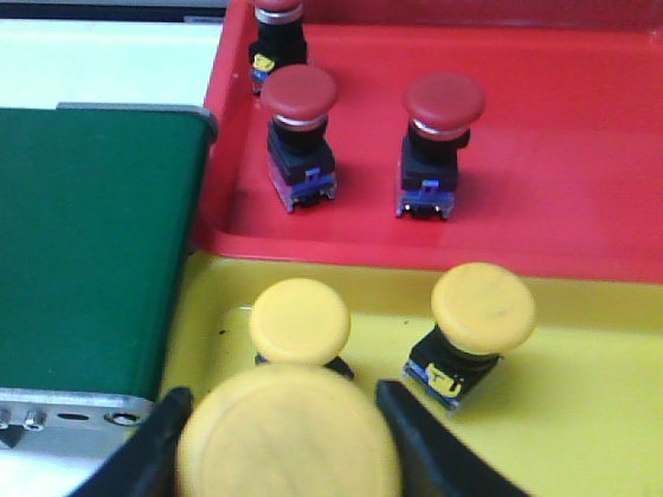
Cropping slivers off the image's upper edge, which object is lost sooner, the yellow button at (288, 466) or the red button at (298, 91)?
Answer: the red button
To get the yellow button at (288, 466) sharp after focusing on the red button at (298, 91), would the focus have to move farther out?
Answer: no
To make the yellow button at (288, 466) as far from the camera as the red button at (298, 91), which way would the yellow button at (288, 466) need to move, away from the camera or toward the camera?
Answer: away from the camera
